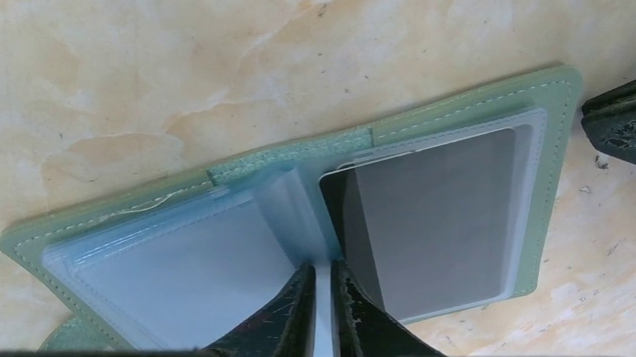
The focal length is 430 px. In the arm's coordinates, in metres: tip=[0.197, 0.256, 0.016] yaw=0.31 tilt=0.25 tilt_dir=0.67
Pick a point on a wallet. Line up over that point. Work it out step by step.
Wallet: pixel (163, 259)
Spot straight below the gripper: (320, 260)
Offset right in the picture ≈ -0.048 m
Offset up in the picture ≈ 0.022 m
Picture right, in the arm's axes = (cos(yaw), sin(yaw)) = (cos(0.31), sin(0.31)) = (0.952, 0.305)
Picture up, in the arm's axes = (-sin(yaw), cos(yaw)) = (-0.305, 0.952)
Move = offset right * picture right + offset up * picture up = -0.048 * (0.952, 0.305) + 0.022 * (-0.305, 0.952) = (-0.052, 0.006) m
Goal = tip + move = (0.197, 0.256) + (-0.052, 0.006) = (0.145, 0.262) m
Length of the move = sqrt((-0.052)^2 + 0.006^2) = 0.052 m
Lined up before moving (within 0.02 m)? 0.052 >= 0.02, so no
